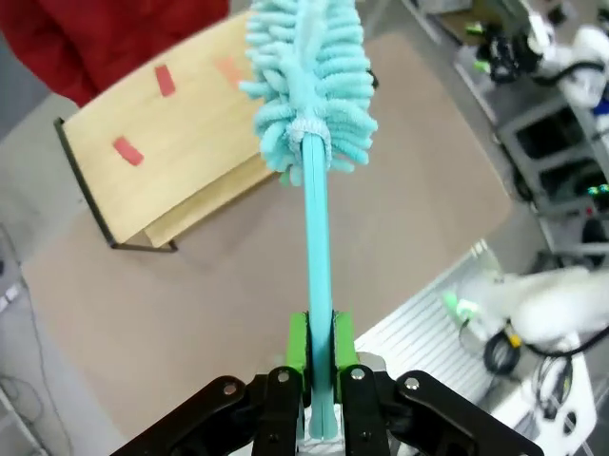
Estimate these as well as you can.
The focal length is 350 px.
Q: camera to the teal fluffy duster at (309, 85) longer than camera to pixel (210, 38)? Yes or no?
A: no
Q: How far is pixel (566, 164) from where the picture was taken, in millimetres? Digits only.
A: 1639
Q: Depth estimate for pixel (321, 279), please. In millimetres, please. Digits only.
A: 136
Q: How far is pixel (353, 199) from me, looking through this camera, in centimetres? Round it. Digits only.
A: 79
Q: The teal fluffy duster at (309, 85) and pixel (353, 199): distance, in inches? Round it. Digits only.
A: 26
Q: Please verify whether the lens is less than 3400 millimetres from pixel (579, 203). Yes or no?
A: yes
